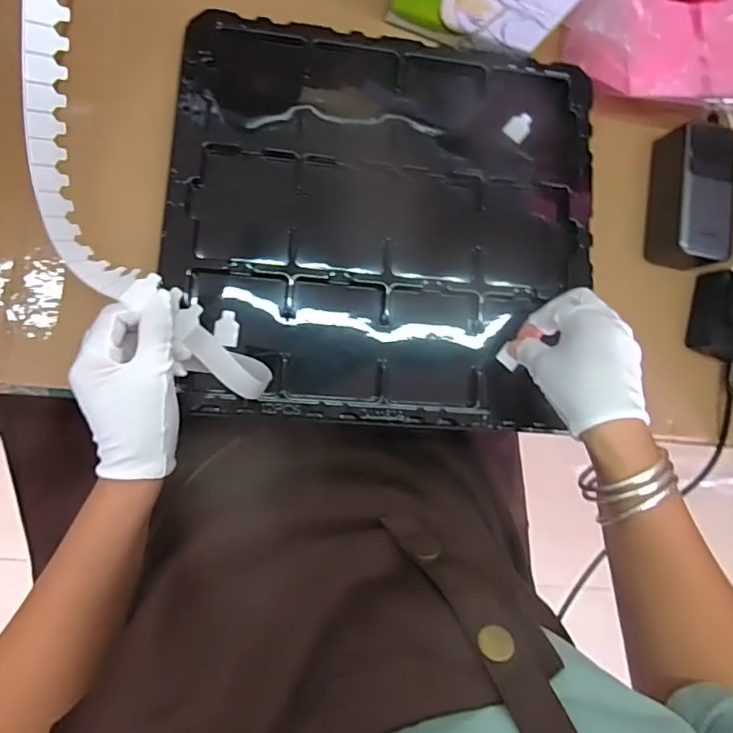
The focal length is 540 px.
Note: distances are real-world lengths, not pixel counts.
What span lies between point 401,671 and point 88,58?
1.622 feet

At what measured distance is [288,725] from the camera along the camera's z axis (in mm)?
262

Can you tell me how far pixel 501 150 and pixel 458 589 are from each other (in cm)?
36.5

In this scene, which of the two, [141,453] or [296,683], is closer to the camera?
[296,683]

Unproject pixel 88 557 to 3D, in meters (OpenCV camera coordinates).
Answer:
(-0.179, 0.118, 0.354)

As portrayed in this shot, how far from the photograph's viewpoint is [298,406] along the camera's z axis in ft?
1.428

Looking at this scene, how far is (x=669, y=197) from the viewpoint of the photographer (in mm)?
520

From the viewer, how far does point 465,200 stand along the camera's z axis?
47.2cm

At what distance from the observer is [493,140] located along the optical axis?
18.75 inches

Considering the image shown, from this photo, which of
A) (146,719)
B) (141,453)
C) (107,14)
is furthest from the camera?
(107,14)

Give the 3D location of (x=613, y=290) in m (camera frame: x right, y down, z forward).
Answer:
(0.255, -0.086, 0.572)

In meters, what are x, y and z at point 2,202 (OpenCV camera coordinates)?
(-0.311, -0.142, 0.423)

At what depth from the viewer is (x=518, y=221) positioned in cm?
47.9

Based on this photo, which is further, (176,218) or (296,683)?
(176,218)

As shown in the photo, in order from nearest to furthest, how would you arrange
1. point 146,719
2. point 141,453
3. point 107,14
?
1. point 146,719
2. point 141,453
3. point 107,14

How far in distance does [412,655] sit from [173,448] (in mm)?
196

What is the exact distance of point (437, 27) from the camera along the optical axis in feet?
1.540

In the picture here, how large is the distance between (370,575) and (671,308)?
0.415m

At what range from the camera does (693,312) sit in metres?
0.545

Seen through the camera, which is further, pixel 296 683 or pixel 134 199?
pixel 134 199

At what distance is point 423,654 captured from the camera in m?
0.283

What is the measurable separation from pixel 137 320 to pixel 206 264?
0.088 m

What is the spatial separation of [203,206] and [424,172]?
0.195m
